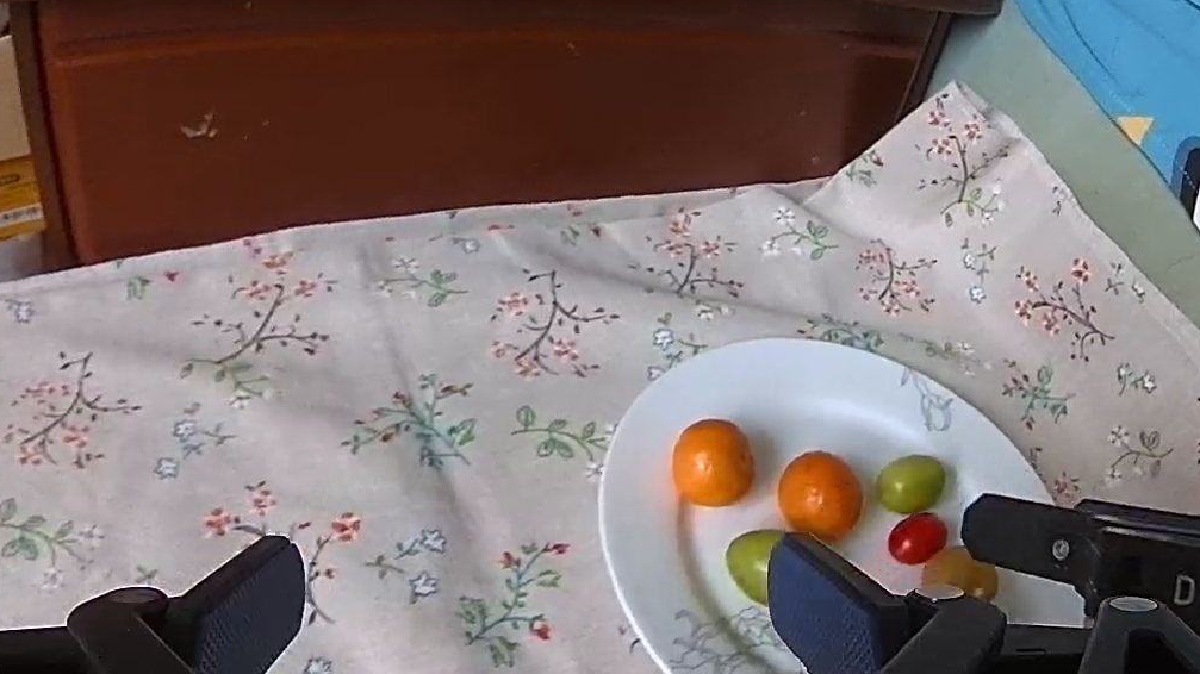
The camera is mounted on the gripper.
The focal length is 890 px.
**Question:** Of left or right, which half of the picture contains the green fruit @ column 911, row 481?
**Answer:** Right

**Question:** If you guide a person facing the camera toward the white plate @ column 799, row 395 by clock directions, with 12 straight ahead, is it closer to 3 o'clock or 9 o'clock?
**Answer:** 9 o'clock

